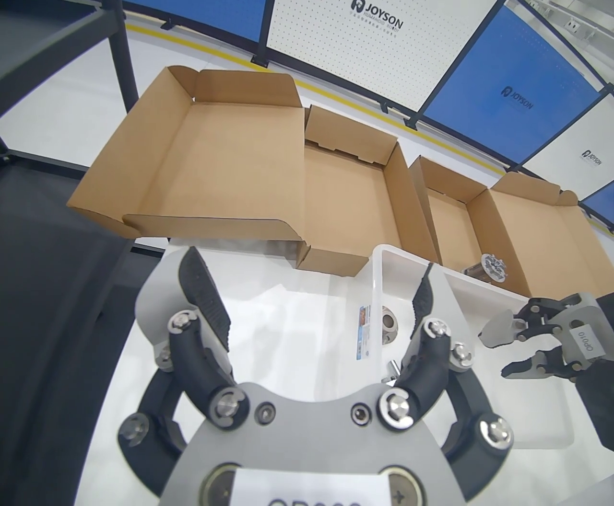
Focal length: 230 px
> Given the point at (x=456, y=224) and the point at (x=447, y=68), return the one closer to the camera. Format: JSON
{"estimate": "point at (x=456, y=224)"}
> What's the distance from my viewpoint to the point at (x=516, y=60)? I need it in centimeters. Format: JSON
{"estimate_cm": 160}
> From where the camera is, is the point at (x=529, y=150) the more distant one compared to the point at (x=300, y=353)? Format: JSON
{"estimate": true}
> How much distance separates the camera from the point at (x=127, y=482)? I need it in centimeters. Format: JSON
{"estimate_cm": 19}
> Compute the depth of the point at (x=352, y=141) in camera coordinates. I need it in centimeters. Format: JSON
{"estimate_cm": 47}
